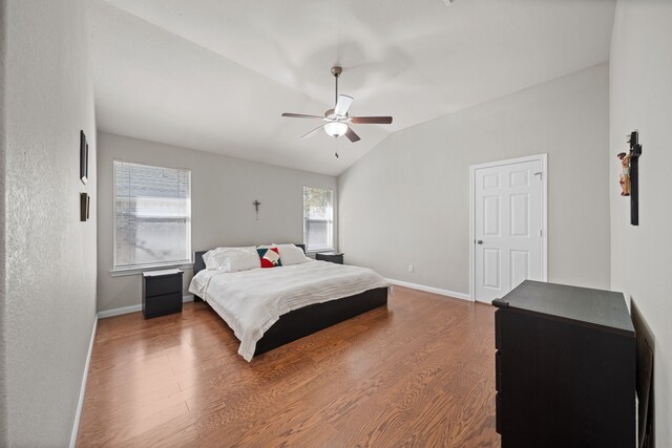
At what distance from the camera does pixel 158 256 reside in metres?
3.90

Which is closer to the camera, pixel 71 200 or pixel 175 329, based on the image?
pixel 71 200

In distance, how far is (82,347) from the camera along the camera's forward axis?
1868mm

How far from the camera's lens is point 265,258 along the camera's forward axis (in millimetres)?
4309

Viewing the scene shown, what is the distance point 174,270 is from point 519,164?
4.97 meters

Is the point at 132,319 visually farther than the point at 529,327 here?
Yes

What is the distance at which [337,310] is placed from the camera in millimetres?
3160

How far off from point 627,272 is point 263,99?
154 inches

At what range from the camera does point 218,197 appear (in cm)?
447

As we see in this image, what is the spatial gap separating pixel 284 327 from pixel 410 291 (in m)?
2.74

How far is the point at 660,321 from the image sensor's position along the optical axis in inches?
38.6

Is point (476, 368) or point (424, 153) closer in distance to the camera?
point (476, 368)

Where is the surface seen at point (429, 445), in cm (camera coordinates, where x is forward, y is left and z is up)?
(148, -52, -124)

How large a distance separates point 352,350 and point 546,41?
3.59 m

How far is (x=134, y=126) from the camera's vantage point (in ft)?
11.4

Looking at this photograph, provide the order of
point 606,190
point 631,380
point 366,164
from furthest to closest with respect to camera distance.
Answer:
point 366,164
point 606,190
point 631,380

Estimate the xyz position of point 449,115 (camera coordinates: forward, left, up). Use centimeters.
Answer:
(426, -183, 173)

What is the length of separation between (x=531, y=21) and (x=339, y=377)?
3.48 metres

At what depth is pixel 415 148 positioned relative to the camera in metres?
4.76

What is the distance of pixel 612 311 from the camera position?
131 cm

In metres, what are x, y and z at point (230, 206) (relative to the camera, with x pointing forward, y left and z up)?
(4.62, 1.83, 0.31)

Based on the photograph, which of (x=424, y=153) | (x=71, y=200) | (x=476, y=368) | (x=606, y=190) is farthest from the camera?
(x=424, y=153)

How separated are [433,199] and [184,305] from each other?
14.0ft
